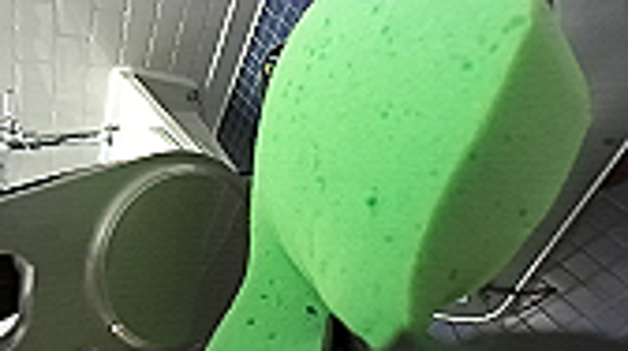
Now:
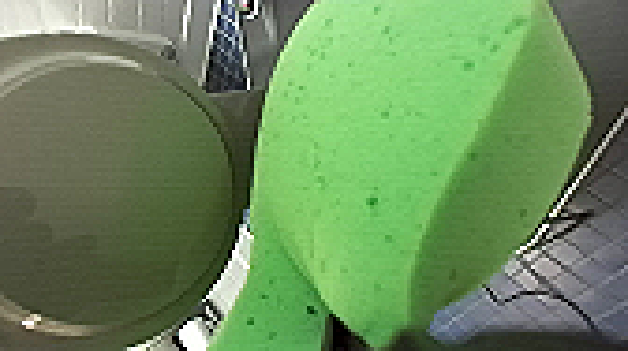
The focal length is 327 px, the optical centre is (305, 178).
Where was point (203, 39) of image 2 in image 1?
[226, 83]
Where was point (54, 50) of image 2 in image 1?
[162, 168]
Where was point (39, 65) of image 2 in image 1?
[154, 179]
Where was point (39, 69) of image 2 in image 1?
[154, 182]
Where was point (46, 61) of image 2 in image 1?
[158, 176]
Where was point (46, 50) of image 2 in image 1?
[158, 169]
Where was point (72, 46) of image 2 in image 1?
[172, 165]
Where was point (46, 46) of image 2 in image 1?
[158, 166]
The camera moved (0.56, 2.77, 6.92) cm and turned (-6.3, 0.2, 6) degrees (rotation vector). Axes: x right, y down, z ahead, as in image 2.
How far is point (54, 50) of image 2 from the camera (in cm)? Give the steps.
In image 1: (162, 168)
Lens distortion: small
With the camera's turn undone = (162, 168) rotated by (6.3, -0.2, -6) degrees = (157, 147)
Disparity in x = 157 - 54 = 103 px
Pixels from centre = 157 - 305 = -148 px
Depth = (focal length * move right - pixels from centre * move ahead) / disparity = (327 * 0.56 - (-148) * 6.92) / 103 = (183.12 - (-1024.16)) / 103 = 1207.28 / 103 = 11.7 cm
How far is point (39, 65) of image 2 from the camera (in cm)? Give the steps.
In image 1: (154, 179)
Lens distortion: small
With the camera's turn undone = (154, 179) rotated by (6.3, -0.2, -6) degrees = (151, 159)
Disparity in x = 151 - 39 = 112 px
Pixels from centre = 151 - 305 = -154 px
Depth = (focal length * move right - pixels from centre * move ahead) / disparity = (327 * 0.56 - (-154) * 6.92) / 112 = (183.12 - (-1065.68)) / 112 = 1248.8 / 112 = 11.2 cm
